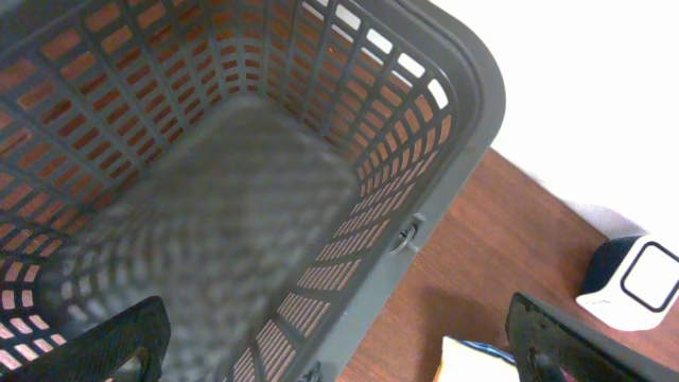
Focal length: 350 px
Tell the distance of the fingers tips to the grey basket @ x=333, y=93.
roughly 342 mm

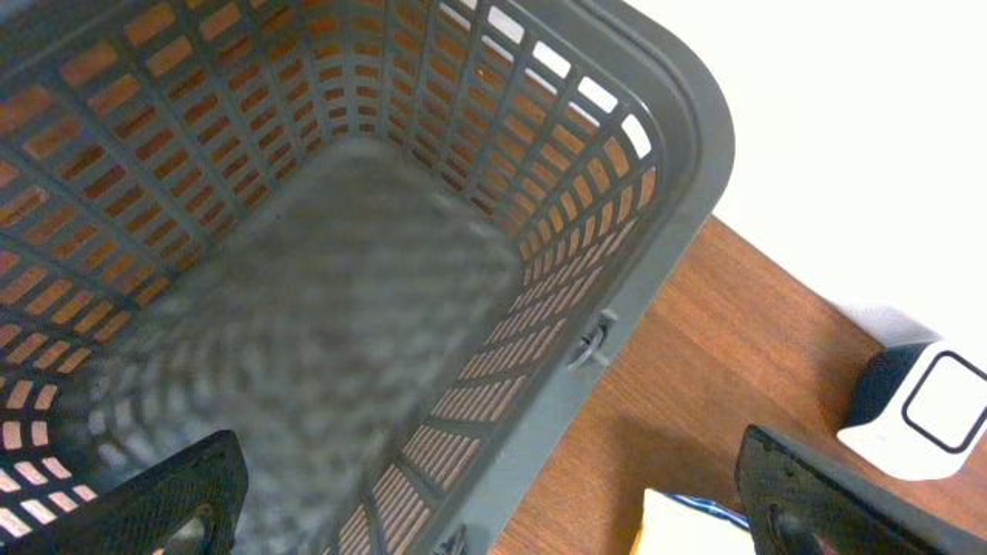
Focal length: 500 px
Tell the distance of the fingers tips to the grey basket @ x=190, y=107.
roughly 329 mm

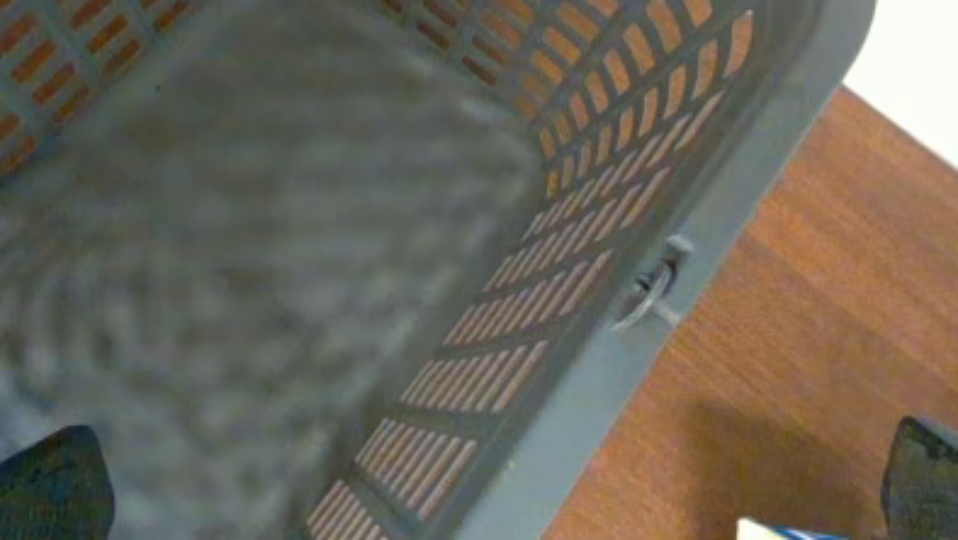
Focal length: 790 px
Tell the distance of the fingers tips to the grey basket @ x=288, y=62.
roughly 416 mm

